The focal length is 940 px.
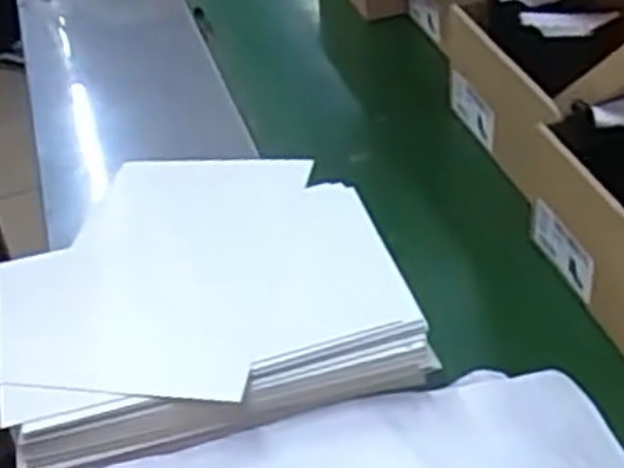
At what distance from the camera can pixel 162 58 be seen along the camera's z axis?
5.204ft

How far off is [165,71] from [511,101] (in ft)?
2.61

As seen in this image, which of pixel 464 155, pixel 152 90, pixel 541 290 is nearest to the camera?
pixel 541 290

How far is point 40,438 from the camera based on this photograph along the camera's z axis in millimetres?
660

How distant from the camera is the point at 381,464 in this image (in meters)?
0.65

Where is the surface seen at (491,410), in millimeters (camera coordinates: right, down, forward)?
(137, 135, 715)

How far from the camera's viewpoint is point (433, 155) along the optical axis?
3.903 ft

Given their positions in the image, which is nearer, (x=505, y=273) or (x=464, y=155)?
(x=505, y=273)

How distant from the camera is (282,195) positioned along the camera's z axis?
2.798 feet

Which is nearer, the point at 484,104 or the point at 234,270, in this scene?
the point at 234,270

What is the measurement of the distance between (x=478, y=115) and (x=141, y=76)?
2.591 feet

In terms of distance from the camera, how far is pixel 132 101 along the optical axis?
67.32 inches

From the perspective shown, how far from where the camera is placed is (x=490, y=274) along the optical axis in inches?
40.60

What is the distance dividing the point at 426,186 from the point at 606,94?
18.08 inches

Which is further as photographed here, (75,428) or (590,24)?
(590,24)

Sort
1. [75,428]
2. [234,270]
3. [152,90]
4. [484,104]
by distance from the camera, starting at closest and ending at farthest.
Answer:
[75,428]
[234,270]
[484,104]
[152,90]

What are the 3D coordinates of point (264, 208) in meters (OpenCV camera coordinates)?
(-0.043, -0.023, 0.858)

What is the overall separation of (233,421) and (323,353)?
82mm

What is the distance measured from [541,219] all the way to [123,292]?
1.274 feet

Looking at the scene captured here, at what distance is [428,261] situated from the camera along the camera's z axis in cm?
112.9

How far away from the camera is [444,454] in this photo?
0.67 m

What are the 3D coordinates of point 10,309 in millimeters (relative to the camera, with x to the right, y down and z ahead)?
(-254, 64, 790)

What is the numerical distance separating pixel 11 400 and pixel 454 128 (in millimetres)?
676
